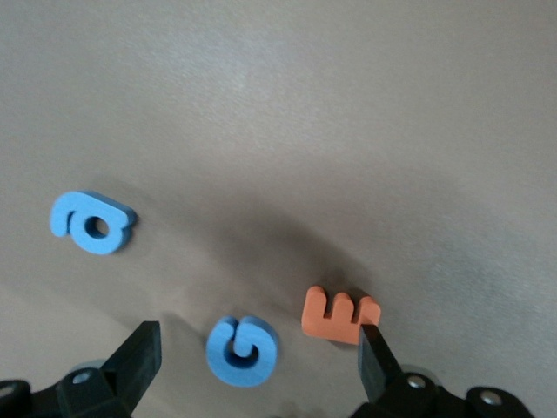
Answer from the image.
open gripper how much for the small blue foam letter at x=76, y=211?
(A) 2 in
(B) 1 in
B
